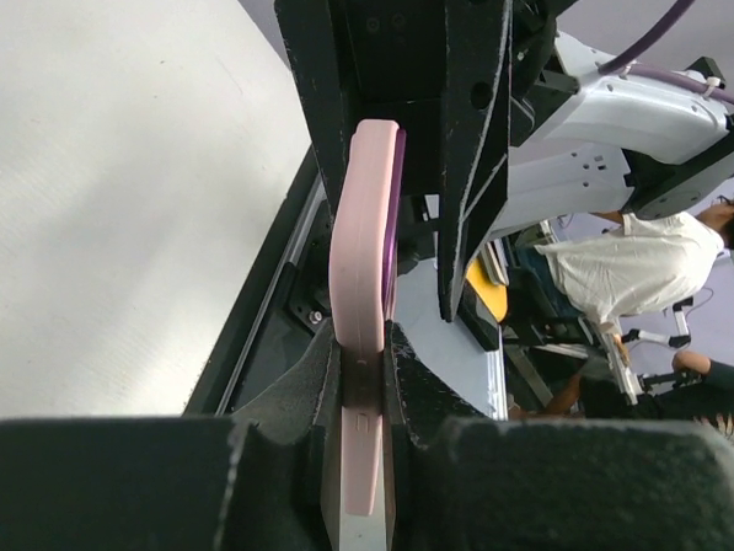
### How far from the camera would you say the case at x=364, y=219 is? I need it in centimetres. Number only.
11.0

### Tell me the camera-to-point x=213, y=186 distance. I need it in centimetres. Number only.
45.4

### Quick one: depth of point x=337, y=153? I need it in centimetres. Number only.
18.6

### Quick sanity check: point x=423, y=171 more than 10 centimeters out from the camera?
yes

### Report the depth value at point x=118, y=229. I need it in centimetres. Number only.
35.4

